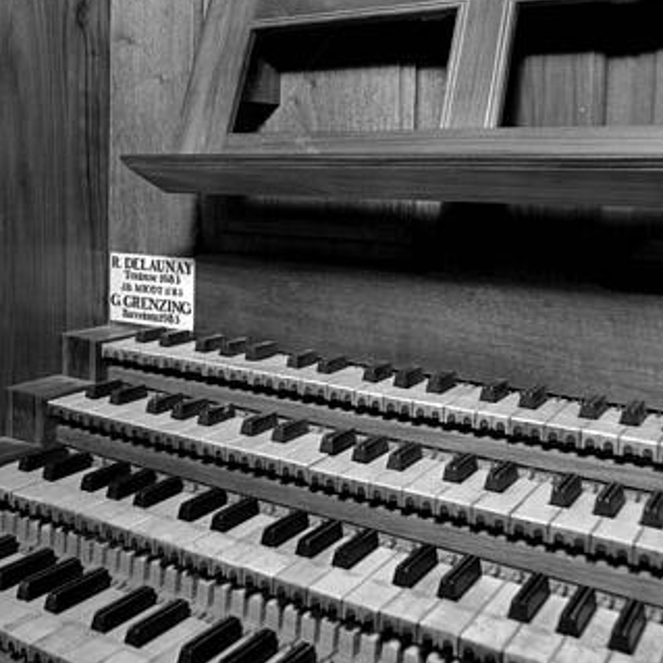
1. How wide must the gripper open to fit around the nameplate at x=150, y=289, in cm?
That'd be about 7.9 centimetres.
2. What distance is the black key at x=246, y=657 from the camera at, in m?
The black key at x=246, y=657 sits about 0.933 metres away.
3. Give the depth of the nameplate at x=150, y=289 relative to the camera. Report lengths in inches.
Somewhere near 52.4 inches.
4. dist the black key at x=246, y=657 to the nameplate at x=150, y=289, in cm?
Roughly 45.3 centimetres in a straight line.
